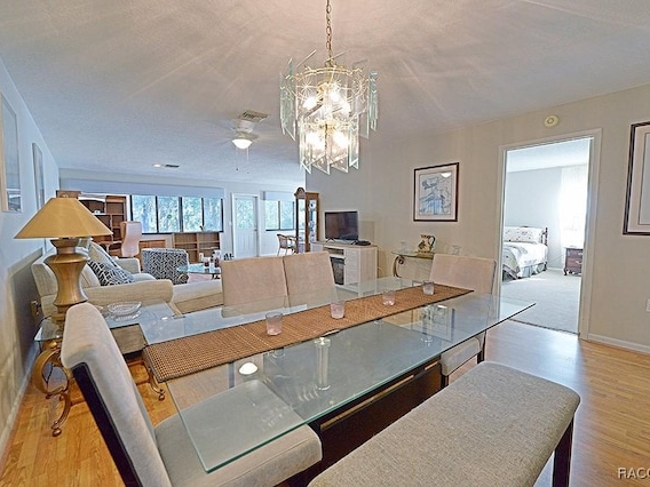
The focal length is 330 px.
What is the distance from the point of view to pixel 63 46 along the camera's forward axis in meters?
2.13

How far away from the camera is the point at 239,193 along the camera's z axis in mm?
8938

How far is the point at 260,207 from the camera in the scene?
30.7 ft

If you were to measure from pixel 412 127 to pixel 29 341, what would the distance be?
421 cm

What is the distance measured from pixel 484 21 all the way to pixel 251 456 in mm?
2340

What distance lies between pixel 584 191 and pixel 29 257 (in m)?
8.98

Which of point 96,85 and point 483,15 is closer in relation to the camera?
point 483,15

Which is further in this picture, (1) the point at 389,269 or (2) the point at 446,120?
(1) the point at 389,269

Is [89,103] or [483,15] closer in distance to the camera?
[483,15]

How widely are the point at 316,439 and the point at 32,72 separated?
320cm

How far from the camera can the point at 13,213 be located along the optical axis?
2.39m

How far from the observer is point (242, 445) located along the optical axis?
95 centimetres

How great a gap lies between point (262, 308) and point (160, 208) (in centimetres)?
701

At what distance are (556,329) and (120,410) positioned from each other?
3.86 metres

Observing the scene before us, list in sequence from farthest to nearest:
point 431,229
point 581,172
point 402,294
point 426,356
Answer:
point 581,172 > point 431,229 > point 402,294 > point 426,356

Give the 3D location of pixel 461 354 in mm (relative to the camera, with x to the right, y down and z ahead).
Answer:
(776, 631, 1843)

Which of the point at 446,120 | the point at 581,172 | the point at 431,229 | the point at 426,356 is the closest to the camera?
the point at 426,356

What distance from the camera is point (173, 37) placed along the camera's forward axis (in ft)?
6.61

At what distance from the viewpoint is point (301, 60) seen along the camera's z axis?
7.61 feet

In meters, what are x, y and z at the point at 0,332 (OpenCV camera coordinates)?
(-1.79, 0.49, 1.89)

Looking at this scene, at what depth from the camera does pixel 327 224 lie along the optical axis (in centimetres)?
581

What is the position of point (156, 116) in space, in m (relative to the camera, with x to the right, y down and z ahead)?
(-1.77, -1.34, 3.54)

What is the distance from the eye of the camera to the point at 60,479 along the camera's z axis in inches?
59.5
